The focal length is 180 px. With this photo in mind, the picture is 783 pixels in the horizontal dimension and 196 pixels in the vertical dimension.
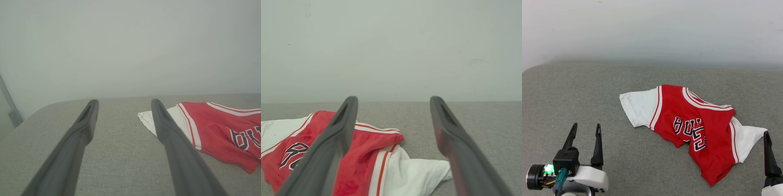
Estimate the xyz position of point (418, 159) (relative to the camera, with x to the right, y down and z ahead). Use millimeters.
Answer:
(40, 91, 273)

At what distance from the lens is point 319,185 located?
0.07m

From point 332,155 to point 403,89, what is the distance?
593 millimetres

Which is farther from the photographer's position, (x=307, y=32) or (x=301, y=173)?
(x=307, y=32)

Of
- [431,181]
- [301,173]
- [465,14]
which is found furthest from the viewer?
[465,14]

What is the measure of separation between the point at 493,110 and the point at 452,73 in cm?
22.1

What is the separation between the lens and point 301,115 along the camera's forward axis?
46.8 cm

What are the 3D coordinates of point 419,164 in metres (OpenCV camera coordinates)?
(0.040, 0.095, 0.263)

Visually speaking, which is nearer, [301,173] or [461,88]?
[301,173]

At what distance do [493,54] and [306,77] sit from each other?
2.212ft

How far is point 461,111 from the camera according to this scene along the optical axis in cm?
42.1

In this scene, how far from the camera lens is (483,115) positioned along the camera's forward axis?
0.40m

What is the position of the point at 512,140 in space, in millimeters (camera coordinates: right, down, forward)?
(212, 75, 315)

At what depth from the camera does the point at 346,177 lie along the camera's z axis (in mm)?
223

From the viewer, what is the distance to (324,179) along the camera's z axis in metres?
0.07

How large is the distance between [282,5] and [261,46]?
193 mm

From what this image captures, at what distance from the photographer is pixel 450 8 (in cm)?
52.7

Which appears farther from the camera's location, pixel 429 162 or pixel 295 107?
pixel 295 107

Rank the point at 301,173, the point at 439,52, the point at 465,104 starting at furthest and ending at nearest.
the point at 439,52, the point at 465,104, the point at 301,173

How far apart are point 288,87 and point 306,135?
19.03 inches

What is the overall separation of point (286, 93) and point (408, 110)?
575mm

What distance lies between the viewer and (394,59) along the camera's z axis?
0.62m

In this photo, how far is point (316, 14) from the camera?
599mm
